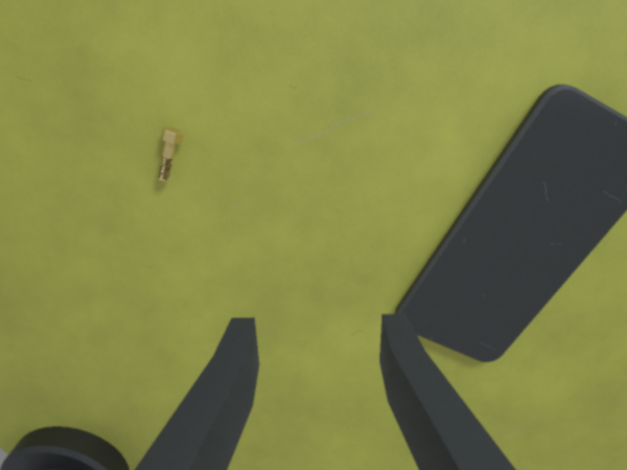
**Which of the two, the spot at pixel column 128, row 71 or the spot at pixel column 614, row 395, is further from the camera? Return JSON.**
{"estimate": "spot at pixel column 614, row 395"}

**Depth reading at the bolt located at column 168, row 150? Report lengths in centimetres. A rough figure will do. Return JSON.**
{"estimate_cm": 22}

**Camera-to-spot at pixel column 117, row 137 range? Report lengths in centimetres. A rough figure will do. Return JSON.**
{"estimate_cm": 23}

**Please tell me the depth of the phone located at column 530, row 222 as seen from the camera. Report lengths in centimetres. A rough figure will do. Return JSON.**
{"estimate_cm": 23}

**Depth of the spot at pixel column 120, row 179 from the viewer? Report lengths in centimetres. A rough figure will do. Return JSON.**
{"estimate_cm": 24}

